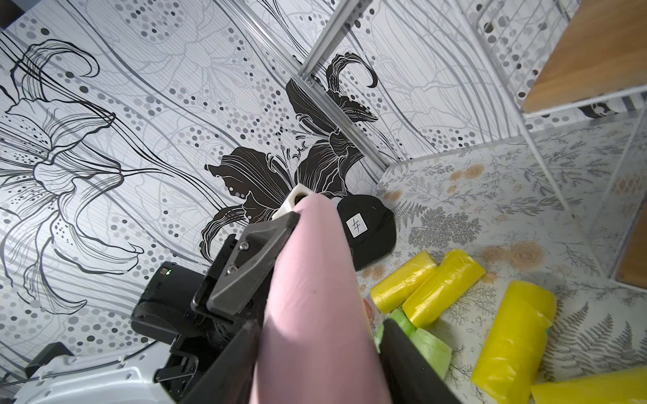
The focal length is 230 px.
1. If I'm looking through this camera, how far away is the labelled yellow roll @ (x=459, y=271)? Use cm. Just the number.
35.3
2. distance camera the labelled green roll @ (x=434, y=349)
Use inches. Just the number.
12.5
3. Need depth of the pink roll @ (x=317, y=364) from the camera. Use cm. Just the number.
7.3
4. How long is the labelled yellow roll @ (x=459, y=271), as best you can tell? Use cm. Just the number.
13.3
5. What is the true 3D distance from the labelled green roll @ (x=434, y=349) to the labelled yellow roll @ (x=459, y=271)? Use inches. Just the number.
4.5
